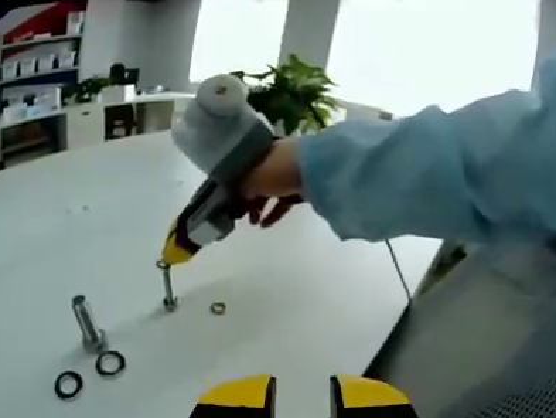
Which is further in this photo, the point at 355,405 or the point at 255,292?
the point at 255,292

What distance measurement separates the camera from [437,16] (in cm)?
185.7

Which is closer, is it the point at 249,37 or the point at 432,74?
the point at 432,74

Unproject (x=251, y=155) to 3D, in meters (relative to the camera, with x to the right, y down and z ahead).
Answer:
(-0.022, -0.044, 0.243)

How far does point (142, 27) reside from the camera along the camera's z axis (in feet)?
14.695

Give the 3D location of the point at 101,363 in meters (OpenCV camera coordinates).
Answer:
(-0.190, 0.153, 0.245)

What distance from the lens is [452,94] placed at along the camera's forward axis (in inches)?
78.71

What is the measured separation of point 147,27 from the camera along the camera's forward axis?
4.574 metres

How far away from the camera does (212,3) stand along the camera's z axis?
3.614 metres

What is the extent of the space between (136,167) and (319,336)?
707 mm

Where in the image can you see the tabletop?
(10, 252)

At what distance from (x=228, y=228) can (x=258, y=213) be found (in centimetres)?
3.8

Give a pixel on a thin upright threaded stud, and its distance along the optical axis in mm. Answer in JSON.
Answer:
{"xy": [167, 286], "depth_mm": 329}

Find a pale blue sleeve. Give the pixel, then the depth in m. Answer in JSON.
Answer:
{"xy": [449, 167], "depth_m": 0.178}

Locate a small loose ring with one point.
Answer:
(218, 309)

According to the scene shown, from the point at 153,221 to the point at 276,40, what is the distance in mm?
3238

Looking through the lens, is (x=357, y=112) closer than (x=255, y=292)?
No

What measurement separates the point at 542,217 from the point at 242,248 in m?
0.416

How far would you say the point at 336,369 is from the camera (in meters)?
0.287

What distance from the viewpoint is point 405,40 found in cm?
212.1

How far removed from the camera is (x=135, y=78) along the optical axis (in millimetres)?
3301
